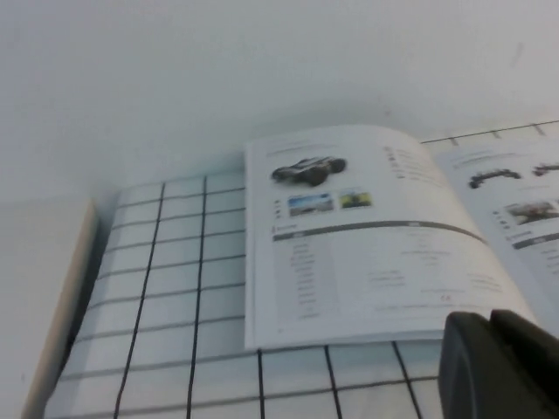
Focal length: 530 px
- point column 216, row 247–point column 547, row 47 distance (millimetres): 419
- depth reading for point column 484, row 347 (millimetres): 92
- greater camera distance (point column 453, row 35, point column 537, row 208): point column 453, row 35
